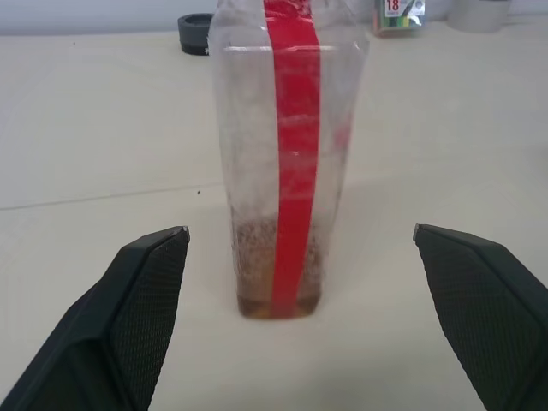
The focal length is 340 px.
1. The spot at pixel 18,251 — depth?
18.8 centimetres
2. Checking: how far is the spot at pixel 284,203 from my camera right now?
11.6 centimetres
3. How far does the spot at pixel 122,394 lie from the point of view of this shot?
6.1 centimetres
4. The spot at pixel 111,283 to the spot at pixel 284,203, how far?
6.4 centimetres
